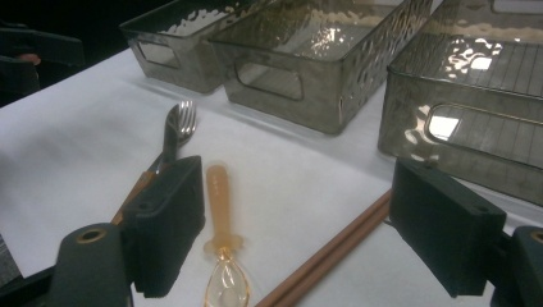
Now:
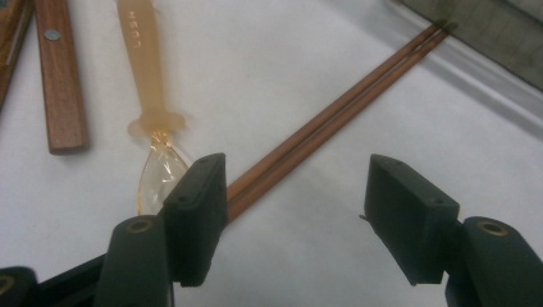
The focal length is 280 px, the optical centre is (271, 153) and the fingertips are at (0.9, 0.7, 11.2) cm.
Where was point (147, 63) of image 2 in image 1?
[221, 204]
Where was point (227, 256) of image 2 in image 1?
out of view
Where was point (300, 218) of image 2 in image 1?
out of view
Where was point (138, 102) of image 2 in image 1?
[212, 230]
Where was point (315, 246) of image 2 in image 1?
out of view
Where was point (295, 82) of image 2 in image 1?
[322, 210]
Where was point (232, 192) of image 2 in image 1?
[275, 295]
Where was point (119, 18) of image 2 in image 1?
[206, 180]
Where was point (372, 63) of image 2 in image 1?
[378, 192]
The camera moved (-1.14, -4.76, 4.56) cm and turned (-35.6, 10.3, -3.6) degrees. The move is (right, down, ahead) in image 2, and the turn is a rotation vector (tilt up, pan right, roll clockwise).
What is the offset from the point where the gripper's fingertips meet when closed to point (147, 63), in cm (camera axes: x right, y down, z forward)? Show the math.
Match in image 1: (221, 204)
Lens distortion: small
Without the rotation = (221, 204) rotated by (35.6, -10.3, 3.6) degrees = (160, 12)
Parallax in y = 12 - 63 = -51 px
Pixels from centre = 12 - 153 = -141 px
Depth = (focal length * move down - pixels from centre * move ahead) / parallax = (280 * (-4.76) - (-141) * 4.56) / (-51) = (-1332.8 - (-642.96)) / (-51) = -689.84 / (-51) = 13.5 cm
Right of the camera = (x - centre x) * depth / focal length = (147 - 271) * 13.5 / 280 = -6.0 cm
Down from the camera = (y - centre y) * depth / focal length = (63 - 153) * 13.5 / 280 = -4.3 cm
From the fingertips = (right, down, depth) - fingertips = (-6.0, -4.3, 13.5) - (0.9, 0.7, 11.2) = (-6.9, -5.0, 2.3) cm
Between the fingers? no
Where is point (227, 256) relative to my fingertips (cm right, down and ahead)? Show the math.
Match in image 1: out of view, so can't triangulate
Depth by eye: about 13.5 cm
Right of the camera = (x - centre x) * depth / focal length = (227 - 271) * 13.5 / 280 = -2.1 cm
Down from the camera = (y - centre y) * depth / focal length = (256 - 153) * 13.5 / 280 = 5.0 cm
From the fingertips = (right, down, depth) - fingertips = (-2.1, 5.0, 13.5) - (0.9, 0.7, 11.2) = (-3.0, 4.3, 2.3) cm
Between the fingers? no
